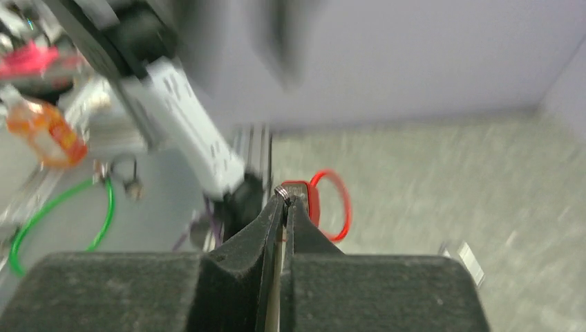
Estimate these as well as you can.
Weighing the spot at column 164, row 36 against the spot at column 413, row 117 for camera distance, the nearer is the spot at column 164, row 36.
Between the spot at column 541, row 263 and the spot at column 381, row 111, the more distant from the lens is the spot at column 381, row 111.
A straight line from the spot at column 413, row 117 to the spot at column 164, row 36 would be 62.5 cm long.
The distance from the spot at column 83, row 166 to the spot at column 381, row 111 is 75.3 cm.
